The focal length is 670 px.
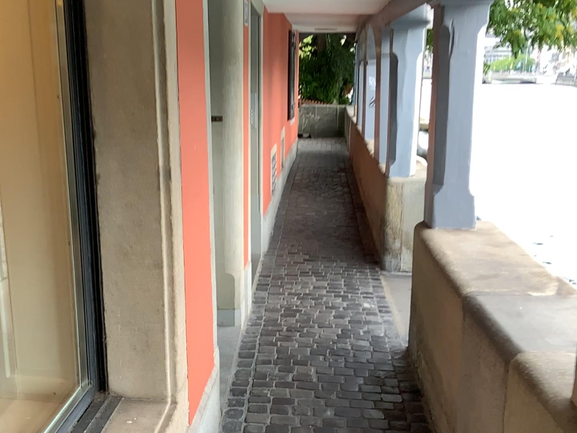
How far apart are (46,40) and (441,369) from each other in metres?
1.94

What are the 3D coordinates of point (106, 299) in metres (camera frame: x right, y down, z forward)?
(-0.54, 0.25, 1.96)

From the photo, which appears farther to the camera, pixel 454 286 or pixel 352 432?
pixel 352 432

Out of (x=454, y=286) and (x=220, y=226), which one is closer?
(x=454, y=286)

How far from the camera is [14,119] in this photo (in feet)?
6.36

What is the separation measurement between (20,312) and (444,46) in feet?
7.60

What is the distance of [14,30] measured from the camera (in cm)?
189

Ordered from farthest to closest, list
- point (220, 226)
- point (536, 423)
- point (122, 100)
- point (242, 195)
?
point (242, 195), point (220, 226), point (122, 100), point (536, 423)

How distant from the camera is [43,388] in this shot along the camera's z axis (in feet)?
6.95

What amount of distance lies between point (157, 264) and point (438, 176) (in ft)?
6.37

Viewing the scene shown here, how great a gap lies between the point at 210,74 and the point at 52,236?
1.39m

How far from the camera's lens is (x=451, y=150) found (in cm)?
341

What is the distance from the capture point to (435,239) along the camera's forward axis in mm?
3288

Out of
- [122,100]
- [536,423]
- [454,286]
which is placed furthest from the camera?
[454,286]

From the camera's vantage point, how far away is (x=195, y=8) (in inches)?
86.6

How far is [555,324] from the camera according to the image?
214 centimetres

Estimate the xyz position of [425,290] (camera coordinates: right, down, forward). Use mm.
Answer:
(655, 352, 3232)

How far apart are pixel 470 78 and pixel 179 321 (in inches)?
80.8

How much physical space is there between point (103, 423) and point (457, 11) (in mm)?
2445

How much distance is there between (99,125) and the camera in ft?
6.08

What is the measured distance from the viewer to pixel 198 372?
2.36m

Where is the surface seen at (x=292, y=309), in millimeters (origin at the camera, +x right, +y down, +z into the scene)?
(30, 627, 4541)
